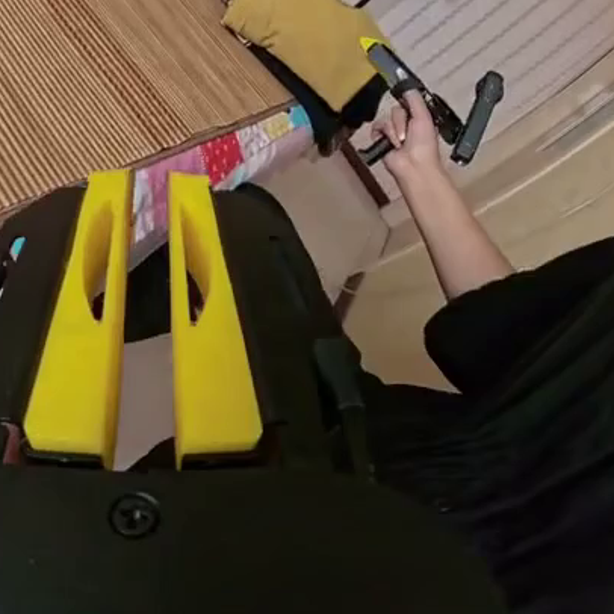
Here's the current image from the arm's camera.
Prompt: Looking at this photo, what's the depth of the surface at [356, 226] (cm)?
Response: 259.0 centimeters

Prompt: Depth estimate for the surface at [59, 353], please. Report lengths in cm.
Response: 6.8 centimeters

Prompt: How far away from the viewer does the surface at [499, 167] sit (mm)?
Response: 2360 millimeters

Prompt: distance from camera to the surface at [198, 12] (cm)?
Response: 65.1 centimeters

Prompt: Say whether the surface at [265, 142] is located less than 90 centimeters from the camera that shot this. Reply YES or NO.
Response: YES

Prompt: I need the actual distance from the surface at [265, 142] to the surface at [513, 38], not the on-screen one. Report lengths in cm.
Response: 235.1 centimeters

